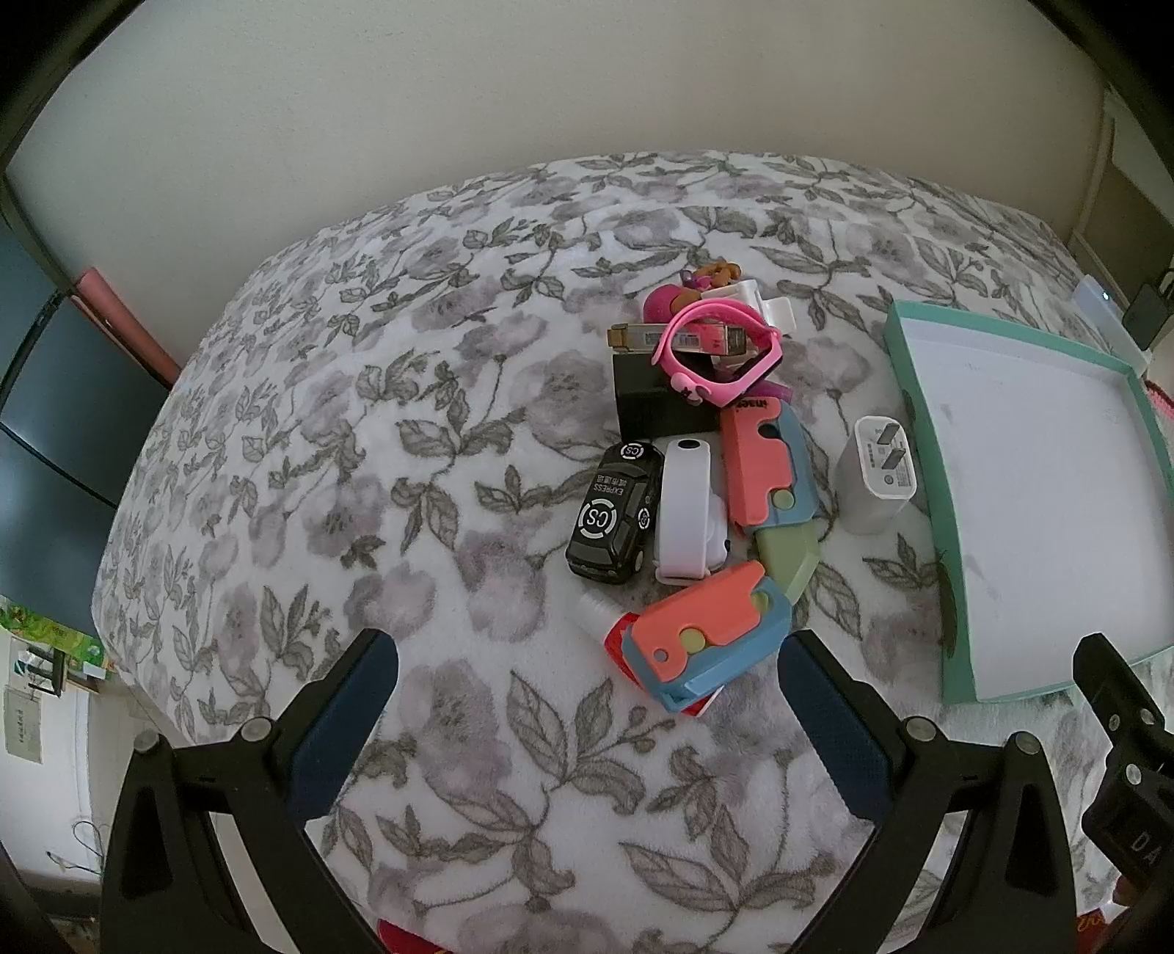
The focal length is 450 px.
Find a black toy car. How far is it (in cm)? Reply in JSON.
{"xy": [605, 551], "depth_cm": 19.0}
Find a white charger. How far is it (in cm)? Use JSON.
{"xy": [874, 478], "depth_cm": 16.1}
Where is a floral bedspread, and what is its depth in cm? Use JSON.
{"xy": [389, 425], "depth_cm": 28.5}
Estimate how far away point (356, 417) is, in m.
0.298
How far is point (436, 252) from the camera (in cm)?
39.1
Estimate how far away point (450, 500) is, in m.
0.248
